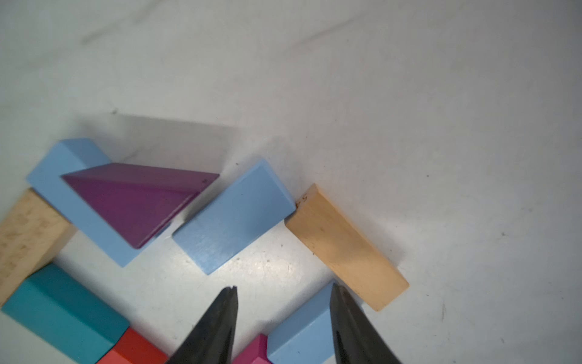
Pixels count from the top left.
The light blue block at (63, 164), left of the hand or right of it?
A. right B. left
B. left
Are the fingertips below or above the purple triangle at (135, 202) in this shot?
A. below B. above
A. below
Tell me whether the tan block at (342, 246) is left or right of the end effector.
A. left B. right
B. right
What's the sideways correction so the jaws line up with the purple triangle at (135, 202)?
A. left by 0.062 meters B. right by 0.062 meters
A. left by 0.062 meters
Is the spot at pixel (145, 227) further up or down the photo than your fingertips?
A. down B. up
B. up
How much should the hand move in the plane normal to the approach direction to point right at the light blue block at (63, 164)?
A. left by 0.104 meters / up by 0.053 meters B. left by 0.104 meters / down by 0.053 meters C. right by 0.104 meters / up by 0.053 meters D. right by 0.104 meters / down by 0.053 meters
A. left by 0.104 meters / up by 0.053 meters
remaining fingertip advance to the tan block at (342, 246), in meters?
0.019 meters.
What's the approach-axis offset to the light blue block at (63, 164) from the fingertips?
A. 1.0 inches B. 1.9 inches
A. 1.0 inches
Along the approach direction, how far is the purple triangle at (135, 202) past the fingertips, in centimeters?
0.9 centimeters.
